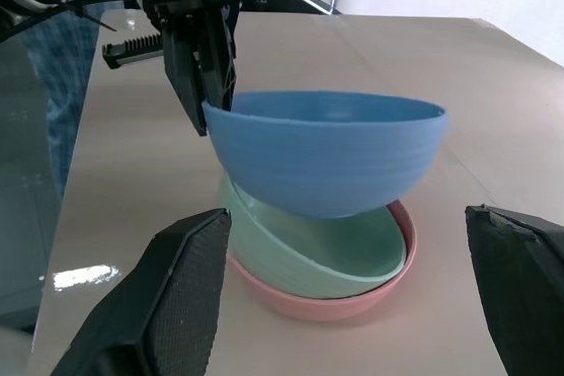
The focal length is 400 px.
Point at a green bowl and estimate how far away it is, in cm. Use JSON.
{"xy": [280, 260], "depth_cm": 22.0}
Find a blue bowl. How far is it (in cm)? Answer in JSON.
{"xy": [316, 154], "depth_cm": 17.4}
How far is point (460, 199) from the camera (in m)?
0.389
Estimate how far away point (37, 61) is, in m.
0.877
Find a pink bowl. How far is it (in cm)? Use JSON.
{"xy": [301, 308], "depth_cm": 23.8}
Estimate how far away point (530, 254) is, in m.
0.072
